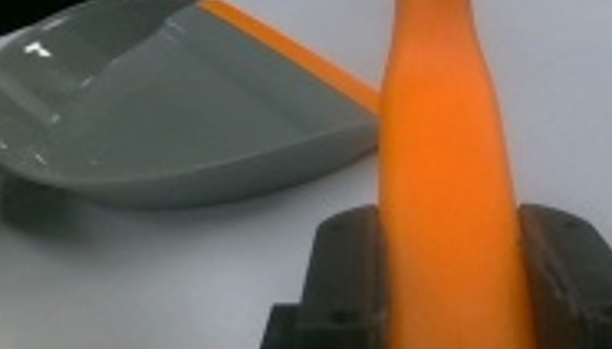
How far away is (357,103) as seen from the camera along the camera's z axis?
30.8 centimetres

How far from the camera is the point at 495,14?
35.6 centimetres

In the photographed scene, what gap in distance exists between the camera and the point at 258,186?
27.6 cm

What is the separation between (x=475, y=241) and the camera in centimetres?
9.0

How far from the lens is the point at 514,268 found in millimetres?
91

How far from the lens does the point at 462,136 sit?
9.4 cm

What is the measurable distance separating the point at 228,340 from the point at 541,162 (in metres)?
0.133

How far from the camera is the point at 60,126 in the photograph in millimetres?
332

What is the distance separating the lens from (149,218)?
285 millimetres

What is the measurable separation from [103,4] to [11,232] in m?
0.143

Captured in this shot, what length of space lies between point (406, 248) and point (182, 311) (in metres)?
0.167

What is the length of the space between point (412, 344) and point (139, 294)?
0.601ft

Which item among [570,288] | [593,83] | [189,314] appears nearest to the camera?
[570,288]

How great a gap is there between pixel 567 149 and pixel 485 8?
0.121m

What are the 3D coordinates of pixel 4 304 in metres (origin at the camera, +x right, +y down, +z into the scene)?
(-0.106, 0.047, 0.264)

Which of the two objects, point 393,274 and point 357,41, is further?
point 357,41

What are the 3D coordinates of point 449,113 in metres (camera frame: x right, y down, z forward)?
(0.020, -0.008, 0.096)

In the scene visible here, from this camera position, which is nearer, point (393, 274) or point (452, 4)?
point (393, 274)

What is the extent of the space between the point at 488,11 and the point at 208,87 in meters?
0.144

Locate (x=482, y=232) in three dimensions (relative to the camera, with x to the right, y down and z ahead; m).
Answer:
(0.023, 0.007, 0.091)

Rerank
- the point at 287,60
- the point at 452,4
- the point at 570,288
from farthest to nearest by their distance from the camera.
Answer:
the point at 287,60
the point at 452,4
the point at 570,288

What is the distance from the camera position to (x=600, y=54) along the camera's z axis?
1.029 ft

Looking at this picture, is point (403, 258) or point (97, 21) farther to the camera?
point (97, 21)
